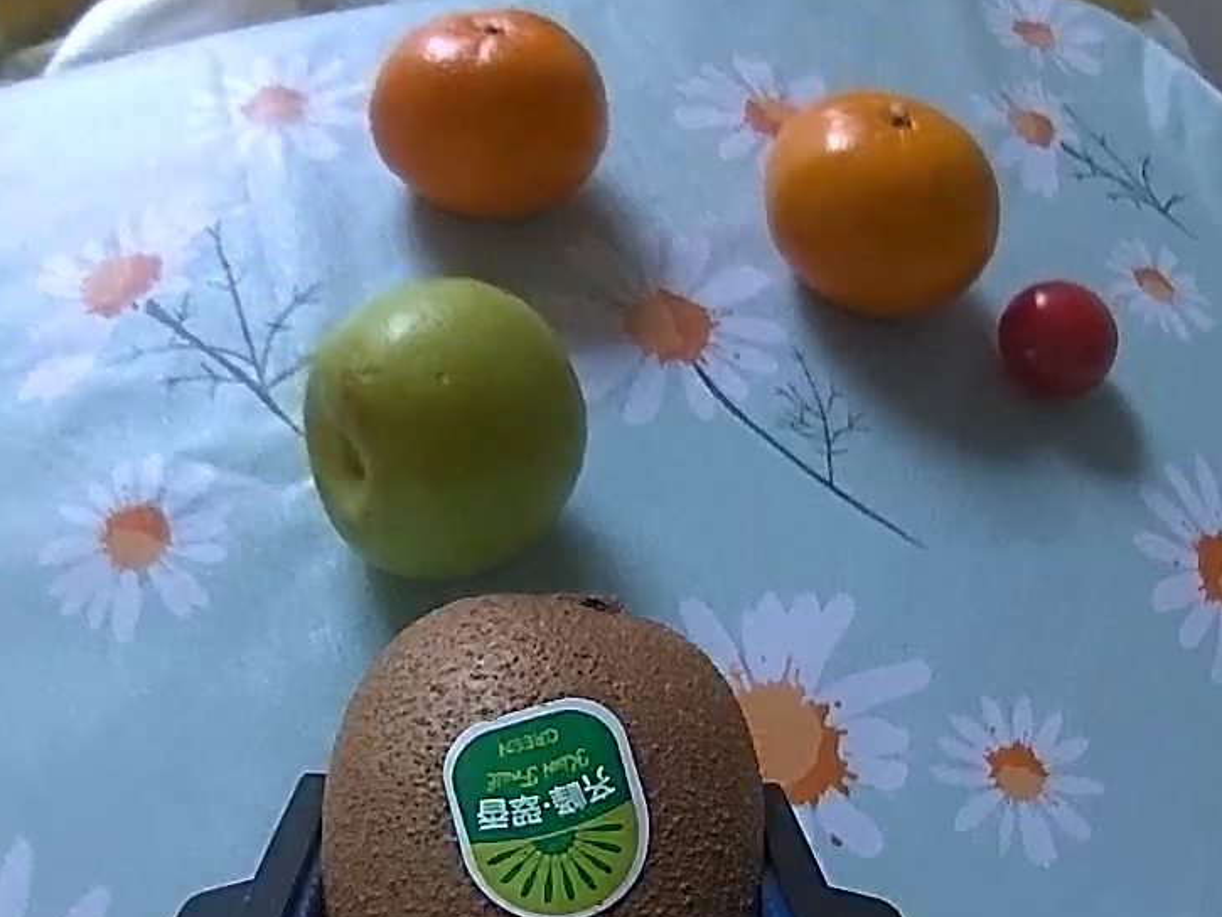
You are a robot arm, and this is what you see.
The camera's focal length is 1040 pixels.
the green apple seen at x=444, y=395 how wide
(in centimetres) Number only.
4.9
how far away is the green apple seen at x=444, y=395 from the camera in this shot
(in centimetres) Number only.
16.5
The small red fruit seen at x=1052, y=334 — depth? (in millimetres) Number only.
226
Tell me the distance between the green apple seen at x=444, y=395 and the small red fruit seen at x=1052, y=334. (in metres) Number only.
0.153
